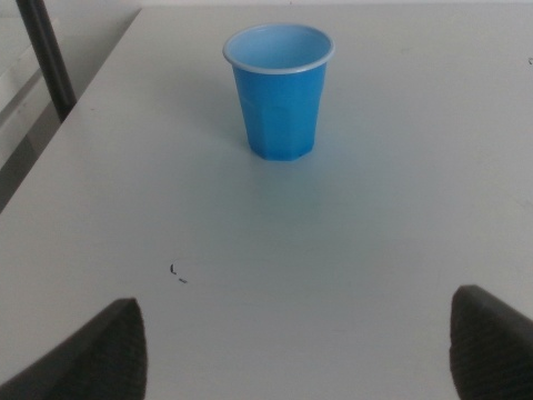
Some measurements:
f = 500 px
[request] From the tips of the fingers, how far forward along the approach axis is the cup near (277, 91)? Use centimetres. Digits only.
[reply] 23.0
